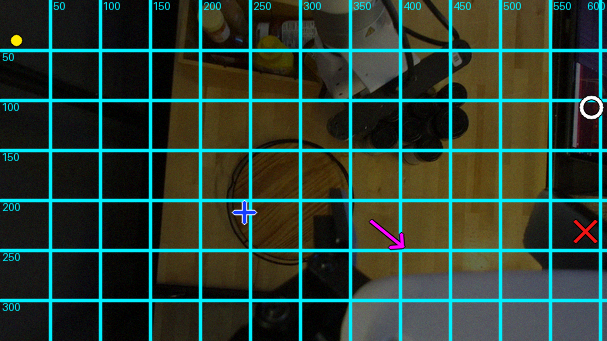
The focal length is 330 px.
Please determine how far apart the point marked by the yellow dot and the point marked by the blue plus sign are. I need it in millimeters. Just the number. 455
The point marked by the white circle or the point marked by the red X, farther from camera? point marked by the white circle
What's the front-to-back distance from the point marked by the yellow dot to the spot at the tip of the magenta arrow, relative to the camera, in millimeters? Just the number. 153
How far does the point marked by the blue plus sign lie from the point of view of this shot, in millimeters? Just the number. 649
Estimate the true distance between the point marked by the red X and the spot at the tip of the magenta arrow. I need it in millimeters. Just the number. 569
